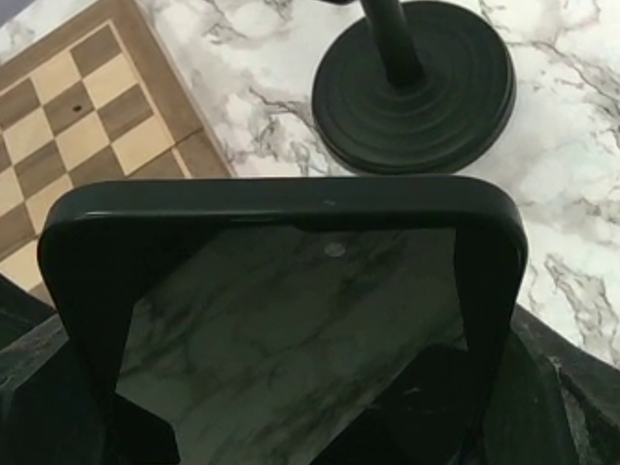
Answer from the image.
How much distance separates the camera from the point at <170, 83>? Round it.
Approximately 0.43 m.
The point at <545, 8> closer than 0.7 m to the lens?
Yep.
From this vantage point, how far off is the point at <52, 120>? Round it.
Approximately 0.45 m.
